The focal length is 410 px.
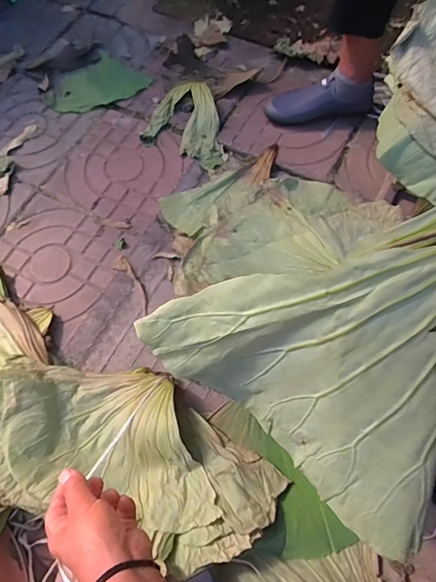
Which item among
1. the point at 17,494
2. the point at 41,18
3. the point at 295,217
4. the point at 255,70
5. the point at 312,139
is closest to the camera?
the point at 17,494

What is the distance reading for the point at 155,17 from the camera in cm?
125.8

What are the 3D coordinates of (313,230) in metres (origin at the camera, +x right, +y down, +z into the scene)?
(0.203, -0.127, 0.880)

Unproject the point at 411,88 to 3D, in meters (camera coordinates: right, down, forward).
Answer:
(0.288, -0.301, 0.624)

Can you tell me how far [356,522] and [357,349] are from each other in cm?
18.8

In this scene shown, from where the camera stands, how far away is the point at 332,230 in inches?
34.96

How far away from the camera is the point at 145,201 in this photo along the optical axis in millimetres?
986

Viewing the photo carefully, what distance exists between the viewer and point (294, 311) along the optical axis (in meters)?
0.340

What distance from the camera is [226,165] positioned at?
3.316 feet

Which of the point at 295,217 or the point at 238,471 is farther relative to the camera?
the point at 295,217

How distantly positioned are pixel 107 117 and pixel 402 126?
76.0 centimetres

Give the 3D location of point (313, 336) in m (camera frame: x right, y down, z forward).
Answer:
(0.080, 0.038, 0.348)

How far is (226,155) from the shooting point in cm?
102.8

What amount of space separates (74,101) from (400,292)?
1083 millimetres

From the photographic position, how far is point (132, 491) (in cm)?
69.7

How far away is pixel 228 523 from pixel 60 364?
433mm

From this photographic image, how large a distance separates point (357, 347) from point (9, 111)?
1.137 m

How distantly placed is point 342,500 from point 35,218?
0.874 metres

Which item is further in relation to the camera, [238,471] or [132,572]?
[238,471]

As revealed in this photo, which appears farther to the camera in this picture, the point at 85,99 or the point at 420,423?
the point at 85,99

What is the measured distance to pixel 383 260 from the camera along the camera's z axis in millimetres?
304

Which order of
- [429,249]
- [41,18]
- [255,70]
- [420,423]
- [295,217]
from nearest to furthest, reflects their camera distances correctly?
1. [429,249]
2. [420,423]
3. [295,217]
4. [255,70]
5. [41,18]

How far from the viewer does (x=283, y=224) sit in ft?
2.933
